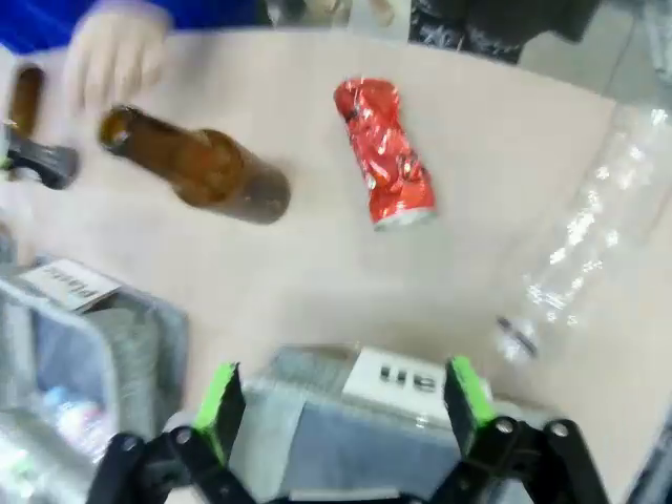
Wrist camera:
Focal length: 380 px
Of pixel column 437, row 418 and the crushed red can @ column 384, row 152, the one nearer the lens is pixel column 437, row 418.
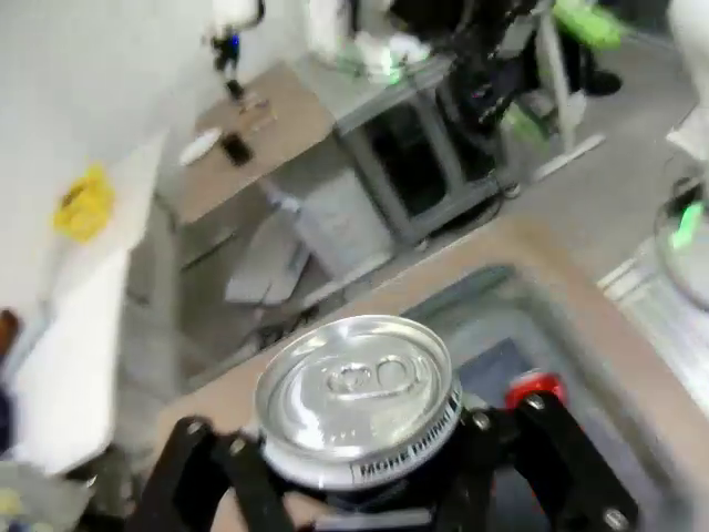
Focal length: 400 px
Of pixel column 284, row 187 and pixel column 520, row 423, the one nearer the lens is pixel column 520, row 423.
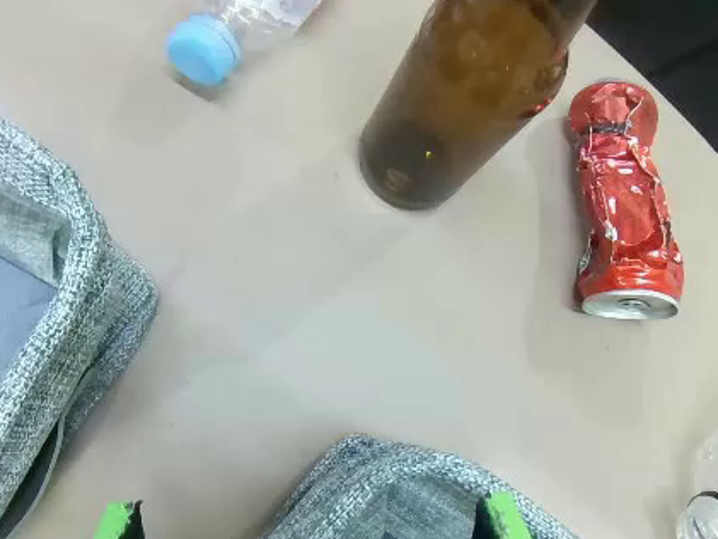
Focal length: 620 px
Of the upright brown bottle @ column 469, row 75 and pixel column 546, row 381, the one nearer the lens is the upright brown bottle @ column 469, row 75.
